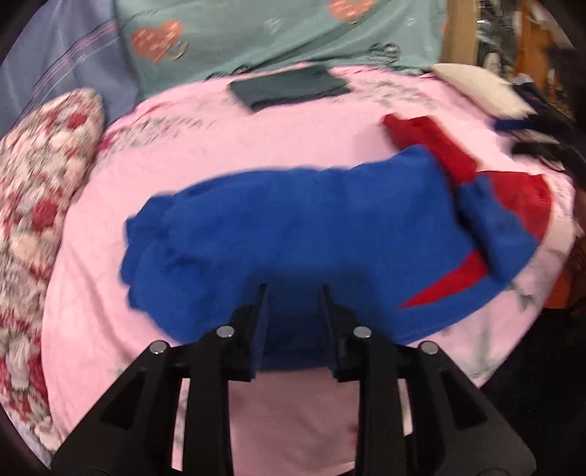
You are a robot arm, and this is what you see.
The surface at (x=239, y=81) is how far from the camera (cm)? Just the number. -> 44.9
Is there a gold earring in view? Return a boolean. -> False
